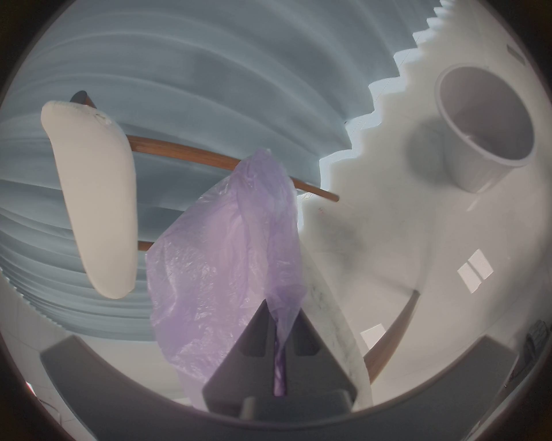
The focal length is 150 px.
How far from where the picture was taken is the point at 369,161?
43.4cm

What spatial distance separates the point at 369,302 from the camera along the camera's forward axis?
1.218 ft

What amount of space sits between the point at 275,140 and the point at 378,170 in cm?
34.1

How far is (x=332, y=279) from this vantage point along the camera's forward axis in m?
0.484

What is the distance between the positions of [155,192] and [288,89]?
447mm

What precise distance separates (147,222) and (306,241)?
58.9 centimetres

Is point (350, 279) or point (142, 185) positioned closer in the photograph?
point (142, 185)

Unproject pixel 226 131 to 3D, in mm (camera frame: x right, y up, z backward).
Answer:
(-126, 225, -326)

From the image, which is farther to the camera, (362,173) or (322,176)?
(322,176)

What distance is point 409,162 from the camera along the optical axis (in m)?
0.328

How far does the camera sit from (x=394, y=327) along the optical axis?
163 mm

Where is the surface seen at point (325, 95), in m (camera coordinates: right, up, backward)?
(0.151, 0.391, -0.363)

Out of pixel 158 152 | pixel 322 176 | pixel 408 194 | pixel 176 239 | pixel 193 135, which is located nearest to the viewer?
pixel 176 239

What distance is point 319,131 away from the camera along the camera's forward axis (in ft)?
1.257

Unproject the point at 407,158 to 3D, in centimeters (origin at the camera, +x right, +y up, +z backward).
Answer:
(38.9, 18.8, -33.4)

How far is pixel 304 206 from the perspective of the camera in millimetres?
635

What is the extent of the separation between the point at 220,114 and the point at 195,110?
0.064 metres

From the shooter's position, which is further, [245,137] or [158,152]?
[245,137]

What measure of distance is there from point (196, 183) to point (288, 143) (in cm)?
32.6

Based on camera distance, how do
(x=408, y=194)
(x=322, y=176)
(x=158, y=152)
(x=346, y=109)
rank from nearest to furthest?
1. (x=158, y=152)
2. (x=408, y=194)
3. (x=346, y=109)
4. (x=322, y=176)

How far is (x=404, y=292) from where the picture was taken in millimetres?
301

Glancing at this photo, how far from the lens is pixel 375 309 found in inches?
13.91

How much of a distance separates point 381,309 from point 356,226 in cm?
26.9
